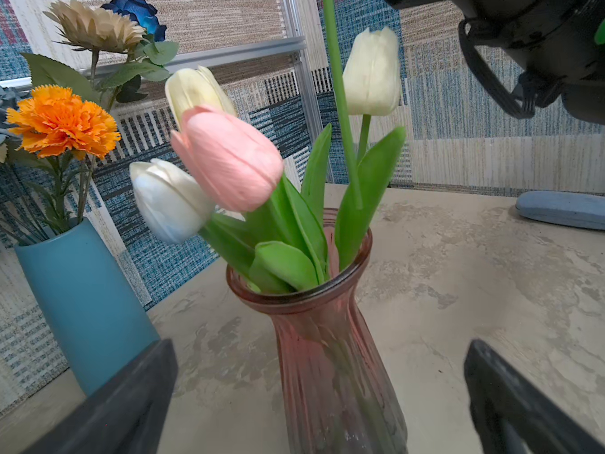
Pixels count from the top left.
For someone standing behind the camera and looking the same way, is the white tulip at (176, 208) to their left or right?
Options: right | left
Answer: left
Compared with the blue vase at (92, 309), does the white tulip at (176, 208) need the focus ring turned more toward minimum focus?
Options: no | yes
Answer: yes
To approach the pink tulip at (230, 156) from the side away from the blue vase at (92, 309), do I come in from the left or right, in the camera view?
Options: left | right
Answer: right
Going left to right through the image, is the blue vase at (92, 309) the first of the pink tulip at (230, 156) and the blue vase at (92, 309) you would count?
Options: no | yes
Answer: yes
If a point cloud filter discards everything beyond a cutoff distance, which of the blue vase at (92, 309) or the white tulip at (176, 208) could survive while the other is cut?
Options: the white tulip | the blue vase
Answer: the white tulip
Once the picture is rotated 180 degrees, which would have the smaller top-origin y pixel value, the blue vase at (92, 309) or the white tulip at (176, 208)?
Options: the white tulip | the blue vase
Answer: the blue vase
